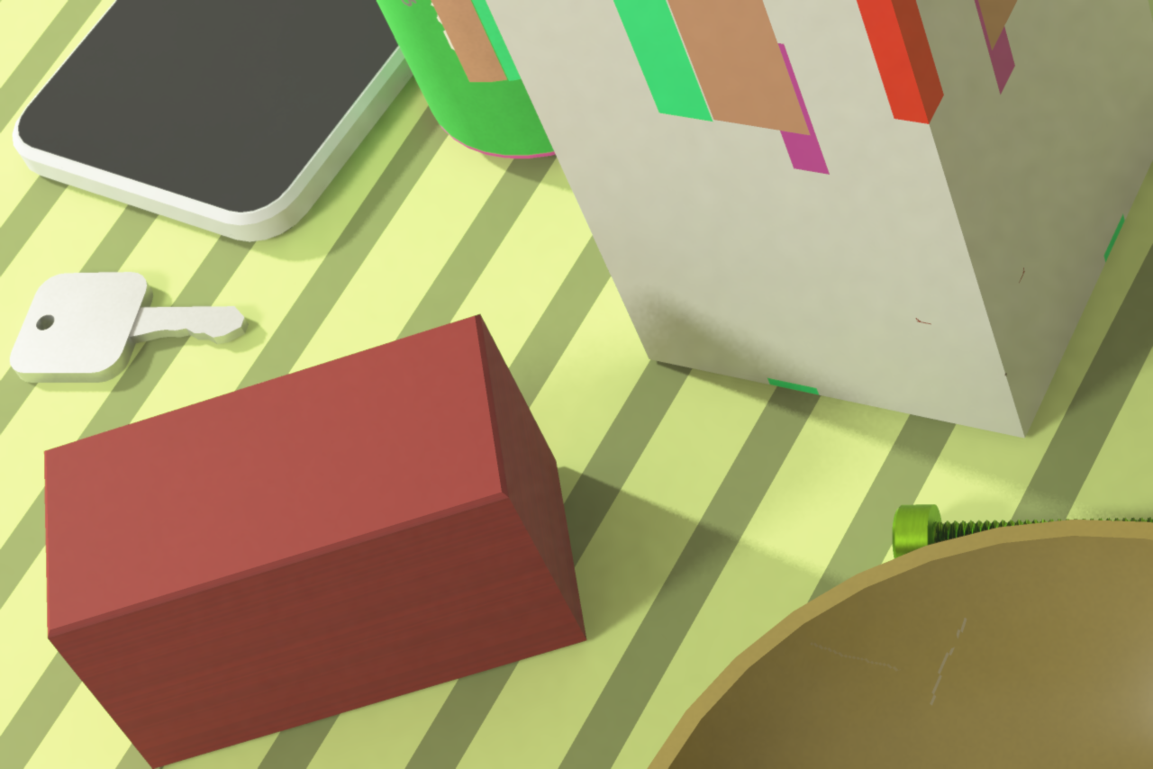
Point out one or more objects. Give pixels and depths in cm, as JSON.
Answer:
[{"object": "block", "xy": [309, 545], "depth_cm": 46.0}]

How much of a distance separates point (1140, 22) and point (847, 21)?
0.10 m

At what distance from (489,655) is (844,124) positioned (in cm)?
11.3

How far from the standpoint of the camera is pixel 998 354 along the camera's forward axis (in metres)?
0.47

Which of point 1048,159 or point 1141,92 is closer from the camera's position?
point 1048,159

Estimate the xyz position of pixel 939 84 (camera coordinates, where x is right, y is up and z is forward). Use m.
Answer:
(0.054, 0.044, 0.427)

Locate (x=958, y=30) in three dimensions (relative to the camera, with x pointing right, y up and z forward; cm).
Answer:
(5.7, 5.3, 42.9)

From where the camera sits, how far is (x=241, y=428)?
1.575ft

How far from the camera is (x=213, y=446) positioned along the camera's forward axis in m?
0.48

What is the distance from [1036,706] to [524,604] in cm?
8.7

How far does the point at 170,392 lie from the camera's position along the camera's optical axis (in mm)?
552

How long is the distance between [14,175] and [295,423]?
0.508ft

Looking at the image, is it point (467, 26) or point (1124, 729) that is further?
point (467, 26)

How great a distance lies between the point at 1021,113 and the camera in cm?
45.6

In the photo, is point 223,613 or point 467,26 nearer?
point 223,613

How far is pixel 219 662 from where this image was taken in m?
0.48

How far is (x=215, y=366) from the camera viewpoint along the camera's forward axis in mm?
553

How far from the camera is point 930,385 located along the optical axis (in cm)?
48.5
